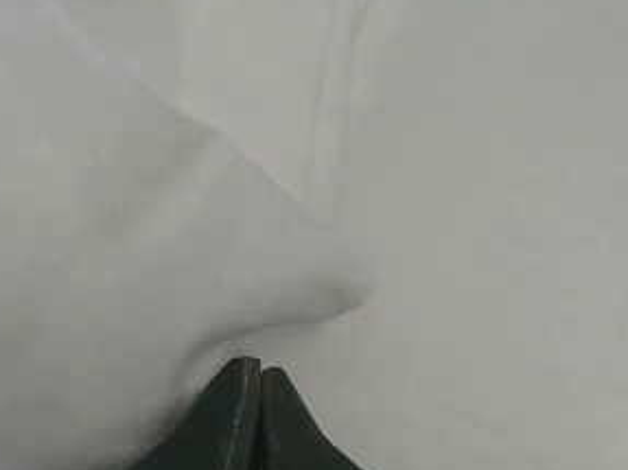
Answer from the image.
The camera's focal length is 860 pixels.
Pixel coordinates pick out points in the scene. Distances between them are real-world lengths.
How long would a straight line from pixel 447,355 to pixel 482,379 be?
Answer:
About 0.008 metres.
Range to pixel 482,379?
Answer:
About 0.158 metres.
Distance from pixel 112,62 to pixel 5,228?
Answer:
About 0.032 metres.
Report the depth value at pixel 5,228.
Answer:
About 0.129 metres.
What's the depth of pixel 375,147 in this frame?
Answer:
About 0.160 metres.
